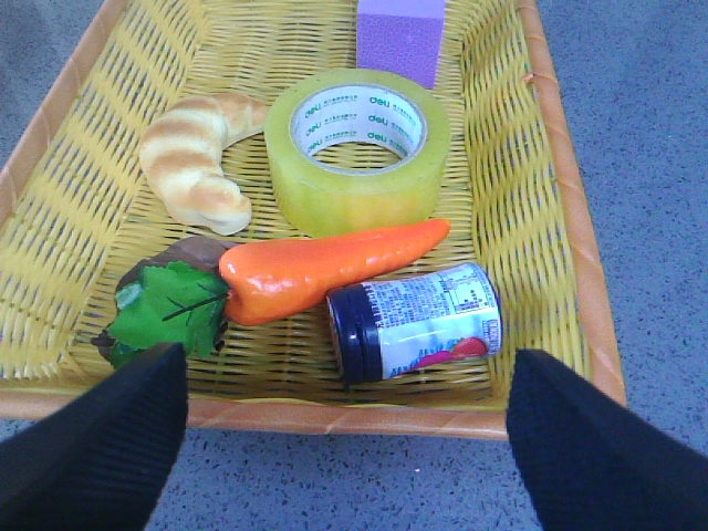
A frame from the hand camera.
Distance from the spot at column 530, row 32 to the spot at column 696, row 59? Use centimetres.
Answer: 19.5 centimetres
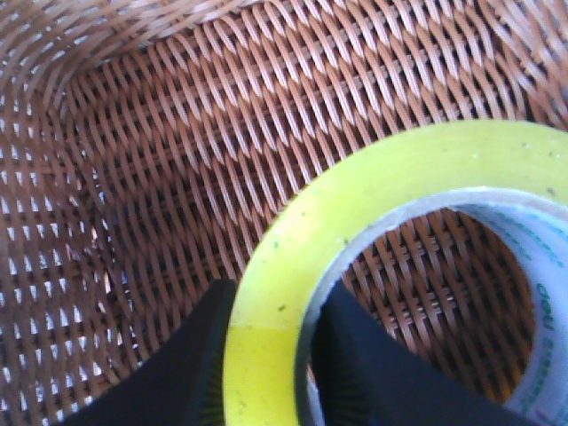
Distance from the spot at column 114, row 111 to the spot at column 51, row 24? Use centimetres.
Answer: 4.0 centimetres
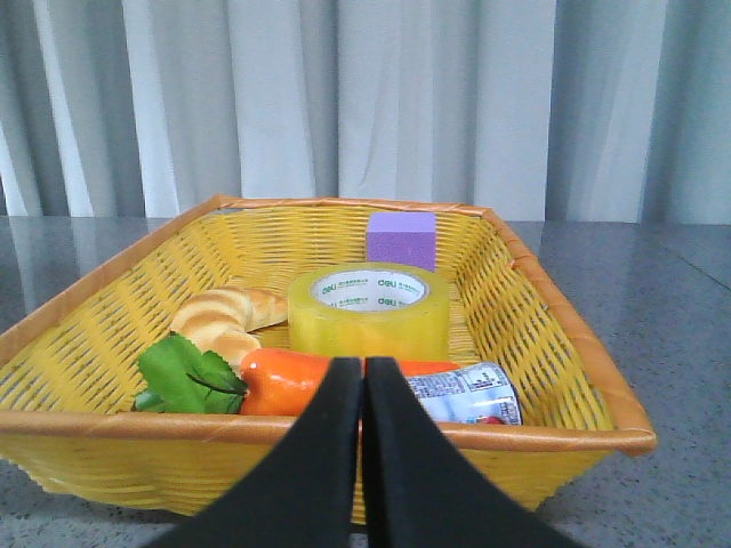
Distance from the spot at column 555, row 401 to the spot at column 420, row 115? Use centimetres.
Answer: 46.0 centimetres
